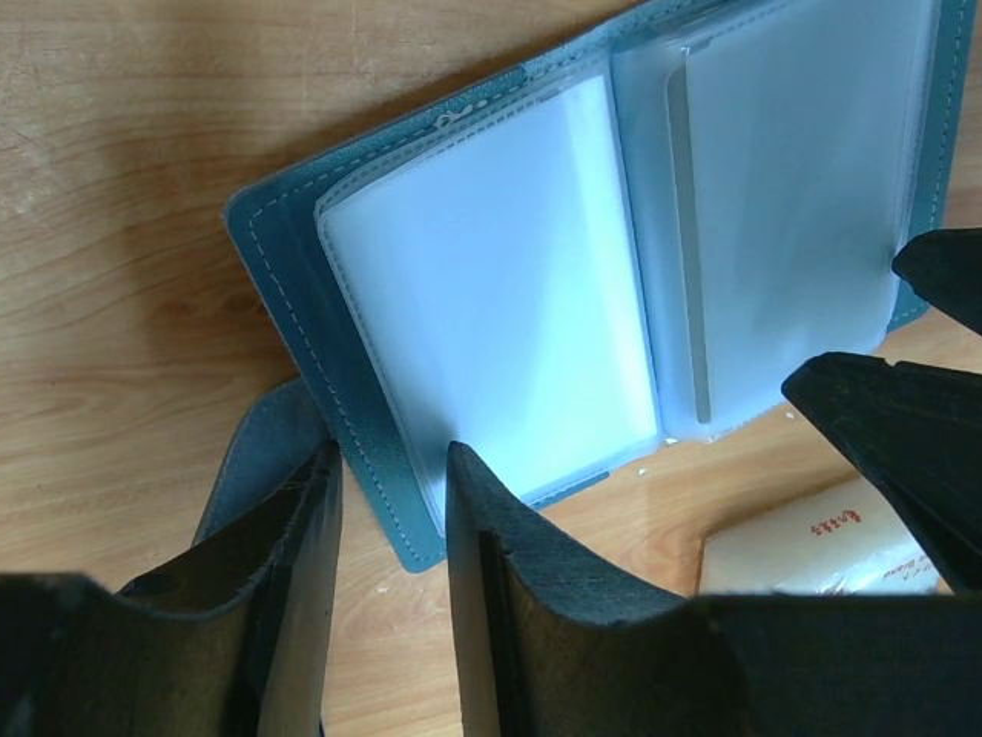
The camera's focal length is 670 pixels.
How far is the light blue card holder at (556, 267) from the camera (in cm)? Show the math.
Actual size ≈ 15.6 cm
Edges: (311, 392), (961, 90)
Apparent size = √((961 − 311)² + (392 − 90)²) = 717 px
Distance from the camera = focal length × actual size ÷ apparent size = 670 × 15.6 ÷ 717 = 14.6 cm
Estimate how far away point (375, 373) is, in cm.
13.3
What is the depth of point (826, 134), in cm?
13.2
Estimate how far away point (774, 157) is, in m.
0.130
